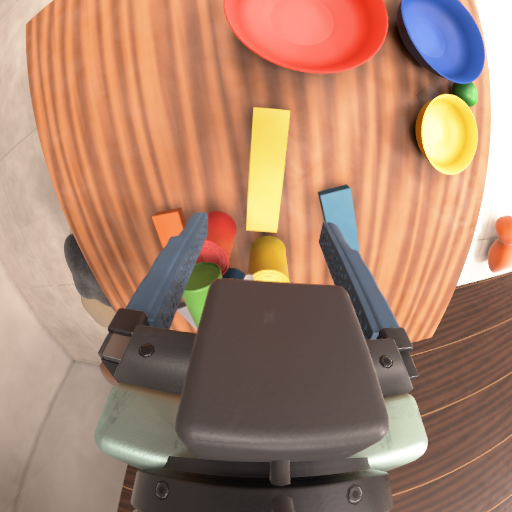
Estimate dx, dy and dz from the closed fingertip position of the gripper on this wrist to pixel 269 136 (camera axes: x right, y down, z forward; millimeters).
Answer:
(10, -126, 99)

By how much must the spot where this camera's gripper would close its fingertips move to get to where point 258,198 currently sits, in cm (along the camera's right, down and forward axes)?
(-0.3, -5.7, 14.5)

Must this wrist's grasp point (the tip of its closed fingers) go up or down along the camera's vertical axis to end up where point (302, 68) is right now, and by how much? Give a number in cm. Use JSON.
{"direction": "up", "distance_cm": 17.9}

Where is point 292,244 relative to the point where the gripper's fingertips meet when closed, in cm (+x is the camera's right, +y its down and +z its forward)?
(5.1, 0.2, 20.2)

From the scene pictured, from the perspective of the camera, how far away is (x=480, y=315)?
1134 mm

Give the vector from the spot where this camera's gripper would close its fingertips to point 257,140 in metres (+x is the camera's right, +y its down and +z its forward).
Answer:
(-0.004, -0.122, 0.102)

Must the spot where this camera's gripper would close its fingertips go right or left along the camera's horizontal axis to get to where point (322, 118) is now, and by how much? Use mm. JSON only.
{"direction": "right", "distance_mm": 80}

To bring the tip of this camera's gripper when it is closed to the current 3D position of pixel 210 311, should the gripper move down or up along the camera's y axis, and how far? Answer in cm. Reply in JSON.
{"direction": "down", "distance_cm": 3.1}

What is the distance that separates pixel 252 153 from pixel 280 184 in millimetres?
55

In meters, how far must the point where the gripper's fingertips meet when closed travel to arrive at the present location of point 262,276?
0.138

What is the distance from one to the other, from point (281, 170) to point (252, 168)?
3.7 cm

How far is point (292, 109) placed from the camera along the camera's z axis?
261 millimetres

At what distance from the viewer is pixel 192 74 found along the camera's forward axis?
23.6 cm

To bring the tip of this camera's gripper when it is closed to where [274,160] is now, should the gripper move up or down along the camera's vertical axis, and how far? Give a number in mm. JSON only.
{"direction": "up", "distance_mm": 100}

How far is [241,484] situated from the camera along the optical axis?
2.4 centimetres

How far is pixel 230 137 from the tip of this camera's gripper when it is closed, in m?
0.183

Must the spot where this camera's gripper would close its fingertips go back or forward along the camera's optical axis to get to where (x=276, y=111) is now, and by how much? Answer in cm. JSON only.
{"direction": "forward", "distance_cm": 8.1}

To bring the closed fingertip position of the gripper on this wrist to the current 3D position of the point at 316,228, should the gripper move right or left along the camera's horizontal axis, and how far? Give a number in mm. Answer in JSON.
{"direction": "right", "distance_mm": 86}

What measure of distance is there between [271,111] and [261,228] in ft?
0.527

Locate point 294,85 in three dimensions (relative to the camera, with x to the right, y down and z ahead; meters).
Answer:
(0.048, -0.215, 0.243)
